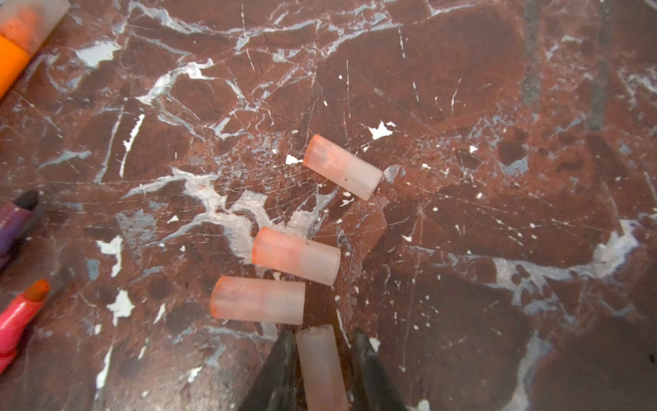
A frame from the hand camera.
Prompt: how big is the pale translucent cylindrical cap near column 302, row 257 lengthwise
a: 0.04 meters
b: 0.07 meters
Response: a

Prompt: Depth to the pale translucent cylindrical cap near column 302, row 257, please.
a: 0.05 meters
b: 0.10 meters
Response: b

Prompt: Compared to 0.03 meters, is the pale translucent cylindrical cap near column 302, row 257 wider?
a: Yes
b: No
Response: b

